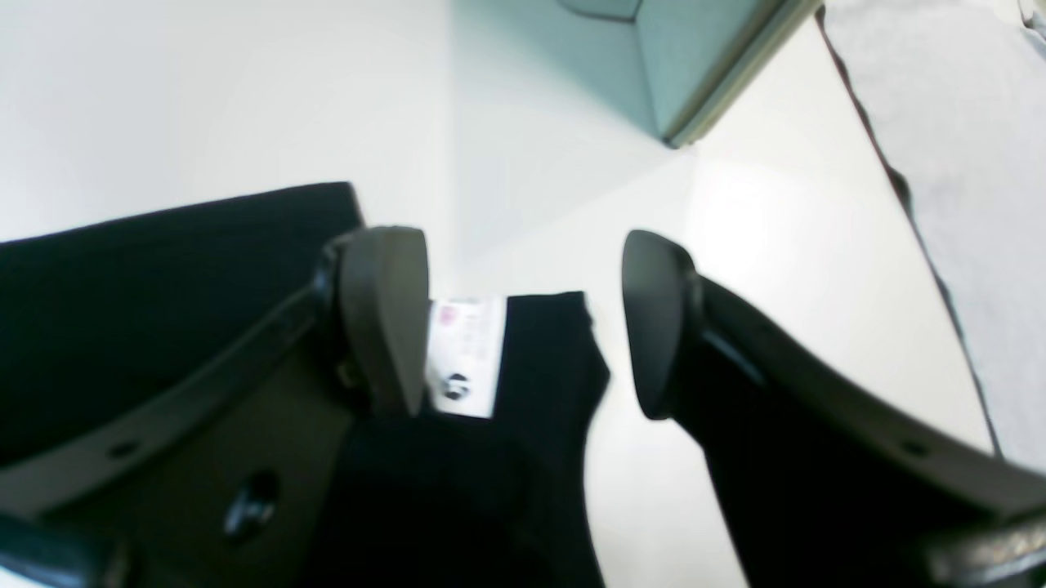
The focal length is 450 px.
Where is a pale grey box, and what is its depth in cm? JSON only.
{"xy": [678, 57], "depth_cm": 25.8}
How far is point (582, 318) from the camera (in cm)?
22.2
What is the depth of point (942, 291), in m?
0.295
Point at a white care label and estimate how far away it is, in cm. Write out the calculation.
Pixel: (466, 358)
Endpoints: (458, 414), (469, 299)
Span in pixels = √((469 - 458)² + (414 - 299)²) = 116 px
Actual span ≈ 5.3 cm
Depth = focal length × actual span / span in pixels = 450 × 5.3 / 116 = 20.6 cm
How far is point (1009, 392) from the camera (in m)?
0.276
